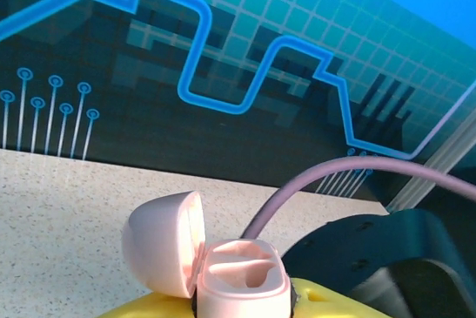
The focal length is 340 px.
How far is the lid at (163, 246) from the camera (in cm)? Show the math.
Actual size ≈ 2.0 cm
Edge pixels: (163, 197), (163, 293)
Apparent size = 293 − 197 = 96 px
Distance = focal length × actual size / apparent size = 340 × 2.0 / 96 = 7.1 cm
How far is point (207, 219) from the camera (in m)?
0.568
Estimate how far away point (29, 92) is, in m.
0.467
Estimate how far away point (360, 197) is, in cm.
86.0
